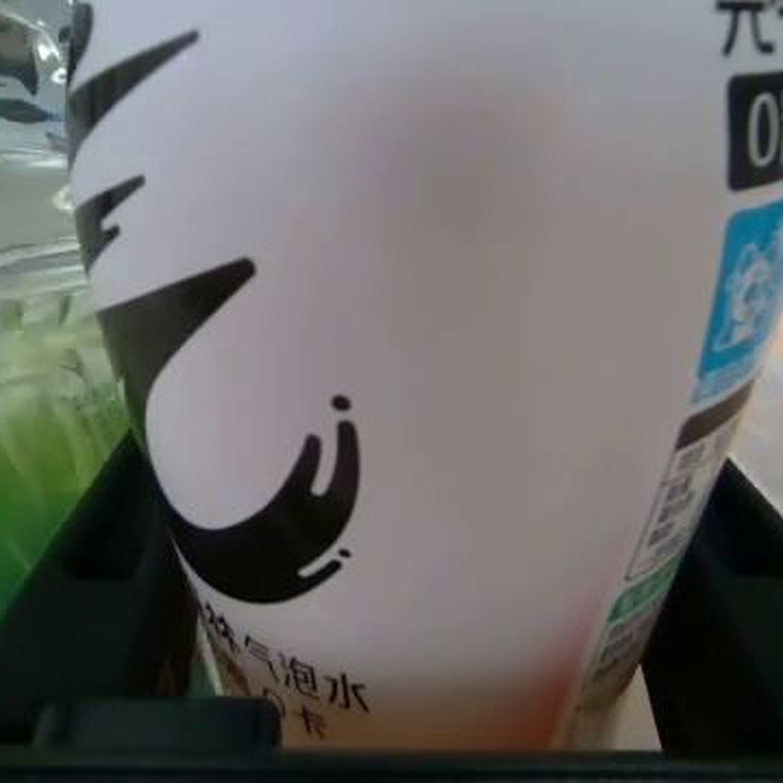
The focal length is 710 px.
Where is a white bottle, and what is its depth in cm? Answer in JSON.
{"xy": [438, 205], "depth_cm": 5.0}
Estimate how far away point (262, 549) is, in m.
0.069
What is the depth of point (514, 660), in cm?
7.2
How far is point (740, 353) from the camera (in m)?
0.061
